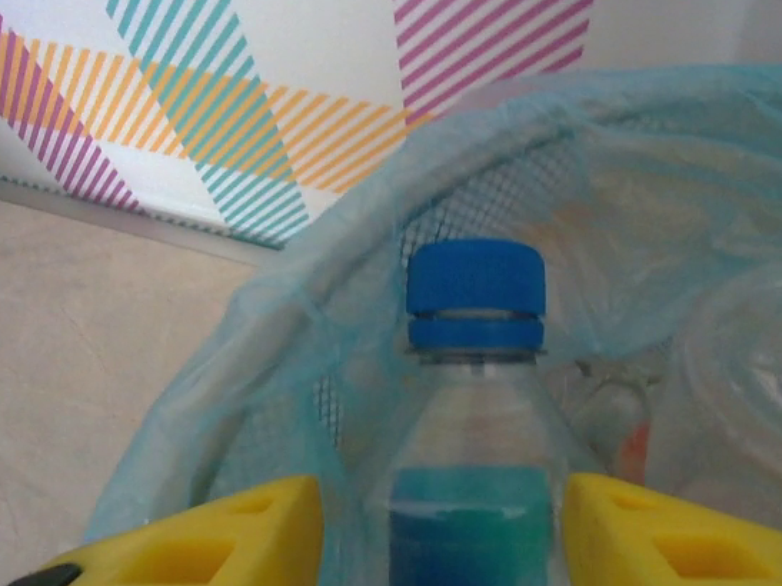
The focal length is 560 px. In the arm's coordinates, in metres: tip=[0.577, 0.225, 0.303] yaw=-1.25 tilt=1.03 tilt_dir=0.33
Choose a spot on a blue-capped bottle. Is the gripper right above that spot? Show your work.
Blue-capped bottle: at (475, 519)
Where the gripper would land: (441, 514)
Gap right in the picture ~ 0.006 m
Gap up in the picture ~ -0.001 m
Picture right, in the arm's axes = (cos(yaw), sin(yaw)) = (cos(-1.25), sin(-1.25)) = (0.315, -0.949)
Picture up, in the arm's axes = (-sin(yaw), cos(yaw)) = (0.949, 0.315)
Move = gap right * picture right + gap up * picture up = 0.006 * (0.315, -0.949) + (-0.001) * (0.949, 0.315) = (0.001, -0.006) m
New position = tip + move = (0.577, 0.225) + (0.001, -0.006) = (0.578, 0.219) m
Length of the move = sqrt(0.001**2 + (-0.006)**2) = 0.006 m
Lined up (within 0.02 m)? 0.006 < 0.02, so yes
